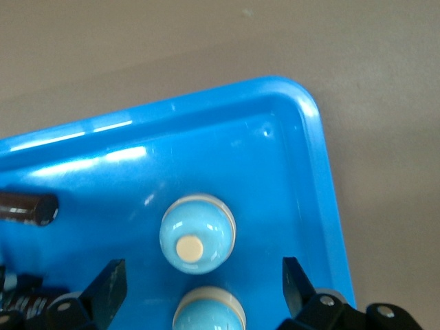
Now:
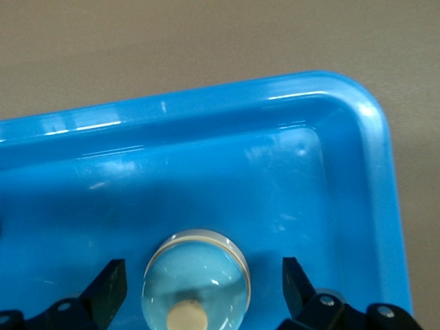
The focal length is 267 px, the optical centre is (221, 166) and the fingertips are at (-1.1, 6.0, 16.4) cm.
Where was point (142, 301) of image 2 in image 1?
[160, 241]
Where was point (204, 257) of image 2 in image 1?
[201, 210]
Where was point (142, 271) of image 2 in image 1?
[159, 225]
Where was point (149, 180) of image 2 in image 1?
[160, 161]
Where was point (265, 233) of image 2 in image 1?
[245, 198]
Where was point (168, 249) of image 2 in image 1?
[176, 206]
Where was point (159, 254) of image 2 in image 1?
[170, 210]
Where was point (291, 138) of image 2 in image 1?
[259, 125]
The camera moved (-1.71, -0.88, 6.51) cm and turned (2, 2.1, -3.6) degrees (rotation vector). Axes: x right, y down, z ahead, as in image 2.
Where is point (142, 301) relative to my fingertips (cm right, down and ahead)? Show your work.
Same point in image 1: (160, 241)
Lens distortion: small
Without the rotation = (160, 241) rotated by (-2, -2.1, 3.6) degrees = (144, 248)
Disparity in y = 248 - 301 = -53 px
Pixels from centre = 248 - 166 = 82 px
Depth = (focal length · move down - pixels from centre · move ahead) / disparity = (267 · (-0.88) - 82 · 6.51) / (-53) = (-234.96 - 533.82) / (-53) = -768.78 / (-53) = 14.5 cm
Right of the camera = (x - centre x) · depth / focal length = (142 - 221) · 14.5 / 267 = -4.3 cm
Down from the camera = (y - centre y) · depth / focal length = (301 - 166) · 14.5 / 267 = 7.3 cm
Offset = (right, down, depth) - fingertips = (-4.3, 7.3, 14.5) - (-1.1, 6.0, 16.4) = (-3.2, 1.3, -1.9) cm
Between the fingers? maybe
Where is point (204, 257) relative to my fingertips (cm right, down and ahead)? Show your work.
Same point in image 1: (201, 210)
Lens distortion: small
Without the rotation = (201, 210) rotated by (-2, -2.1, 3.6) degrees = (188, 218)
Disparity in y = 218 - 257 = -39 px
Pixels from centre = 218 - 166 = 52 px
Depth = (focal length · move down - pixels from centre · move ahead) / disparity = (267 · (-0.88) - 52 · 6.51) / (-39) = (-234.96 - 338.52) / (-39) = -573.48 / (-39) = 14.7 cm
Right of the camera = (x - centre x) · depth / focal length = (204 - 221) · 14.7 / 267 = -0.9 cm
Down from the camera = (y - centre y) · depth / focal length = (257 - 166) · 14.7 / 267 = 5.0 cm
Offset = (right, down, depth) - fingertips = (-0.9, 5.0, 14.7) - (-1.1, 6.0, 16.4) = (0.2, -1.0, -1.7) cm
Between the fingers? maybe
